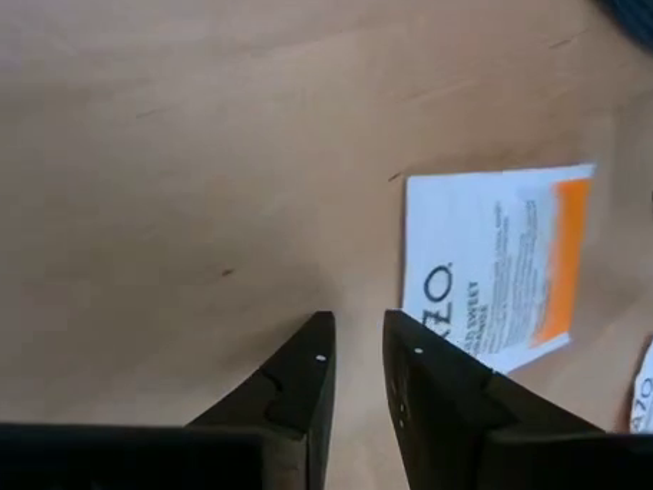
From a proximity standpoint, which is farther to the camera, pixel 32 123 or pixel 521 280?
pixel 521 280

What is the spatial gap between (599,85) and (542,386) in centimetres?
11.0

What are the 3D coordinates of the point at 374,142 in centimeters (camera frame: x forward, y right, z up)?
(10.6, 1.1, 2.3)

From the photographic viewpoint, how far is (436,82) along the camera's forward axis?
114mm

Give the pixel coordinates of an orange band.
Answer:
(564, 260)

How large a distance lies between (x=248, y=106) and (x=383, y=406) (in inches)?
3.45

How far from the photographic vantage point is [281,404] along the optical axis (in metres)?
0.06

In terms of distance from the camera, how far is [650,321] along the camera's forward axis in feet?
0.77

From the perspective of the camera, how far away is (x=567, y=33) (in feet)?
0.46

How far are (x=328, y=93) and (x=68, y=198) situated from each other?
0.05 m

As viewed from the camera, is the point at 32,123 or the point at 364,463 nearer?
the point at 32,123

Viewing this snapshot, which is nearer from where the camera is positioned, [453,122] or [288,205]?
[288,205]

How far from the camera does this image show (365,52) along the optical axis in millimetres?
100

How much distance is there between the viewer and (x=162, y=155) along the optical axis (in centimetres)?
7.9

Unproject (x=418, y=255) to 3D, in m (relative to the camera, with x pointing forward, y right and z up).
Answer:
(0.124, 0.024, -0.003)

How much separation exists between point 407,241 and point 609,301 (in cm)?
13.0

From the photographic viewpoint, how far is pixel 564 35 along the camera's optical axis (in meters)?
0.14

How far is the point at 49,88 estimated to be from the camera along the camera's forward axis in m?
0.07
